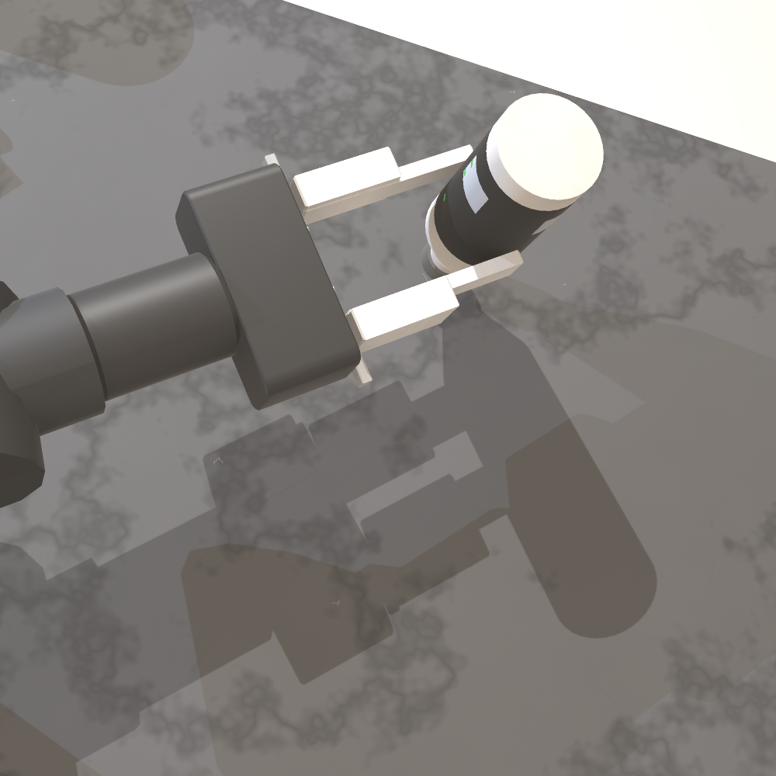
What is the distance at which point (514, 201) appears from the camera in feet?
2.198

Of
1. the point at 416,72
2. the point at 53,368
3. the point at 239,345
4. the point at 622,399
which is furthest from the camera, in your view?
the point at 416,72

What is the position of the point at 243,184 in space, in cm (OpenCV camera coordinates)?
(-7.4, -10.4, 68.6)

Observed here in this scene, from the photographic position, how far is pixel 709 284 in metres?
0.861

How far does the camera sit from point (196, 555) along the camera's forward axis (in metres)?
0.756

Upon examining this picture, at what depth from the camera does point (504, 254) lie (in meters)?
0.734

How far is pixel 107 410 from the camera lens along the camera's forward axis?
784mm

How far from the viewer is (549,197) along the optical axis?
0.658 meters

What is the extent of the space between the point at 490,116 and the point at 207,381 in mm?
267

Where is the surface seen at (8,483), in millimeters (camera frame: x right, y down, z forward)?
(-179, 45, 638)

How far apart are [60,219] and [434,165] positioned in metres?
0.248

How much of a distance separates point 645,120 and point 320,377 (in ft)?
1.158

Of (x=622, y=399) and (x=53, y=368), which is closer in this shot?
(x=53, y=368)

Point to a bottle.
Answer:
(513, 184)

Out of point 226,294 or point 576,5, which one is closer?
point 226,294

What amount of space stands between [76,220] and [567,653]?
393 mm

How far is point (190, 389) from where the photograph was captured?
0.795m

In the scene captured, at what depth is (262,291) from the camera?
675 mm
